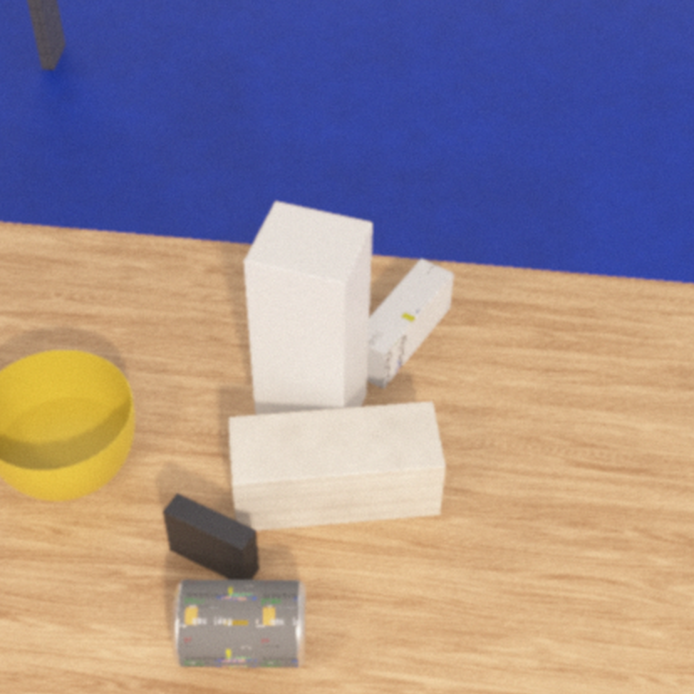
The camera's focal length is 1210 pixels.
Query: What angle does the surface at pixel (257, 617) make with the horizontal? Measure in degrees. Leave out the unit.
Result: 22
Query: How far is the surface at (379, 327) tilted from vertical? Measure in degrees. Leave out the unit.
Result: 90
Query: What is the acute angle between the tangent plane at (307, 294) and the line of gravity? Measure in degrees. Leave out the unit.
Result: 0
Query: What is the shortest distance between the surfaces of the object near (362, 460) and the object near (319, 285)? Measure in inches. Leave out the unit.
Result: 0.2
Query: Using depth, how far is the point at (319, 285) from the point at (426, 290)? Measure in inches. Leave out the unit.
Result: 10.4
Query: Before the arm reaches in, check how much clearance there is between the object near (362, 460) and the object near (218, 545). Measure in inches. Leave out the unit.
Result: 1.0
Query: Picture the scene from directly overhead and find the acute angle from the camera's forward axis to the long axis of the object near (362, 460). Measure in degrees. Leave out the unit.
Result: 83
